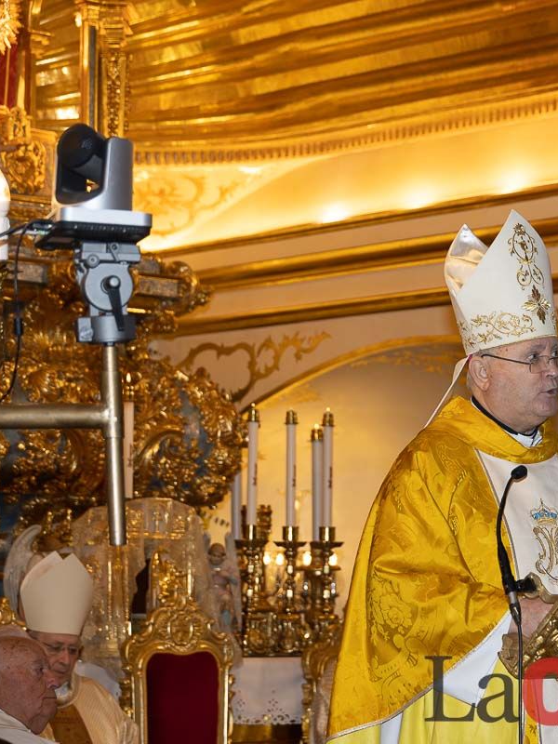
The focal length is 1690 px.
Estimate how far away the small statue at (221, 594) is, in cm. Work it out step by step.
Endpoints: (220, 543), (230, 634)
True size ~ 34.0 cm
Size in the image = sqrt((230 - 220)**2 + (634 - 543)**2) = 92 px
Distance from the camera = focal length * true size / size in the image = 1690 * 34.0 / 92 = 624.6 cm
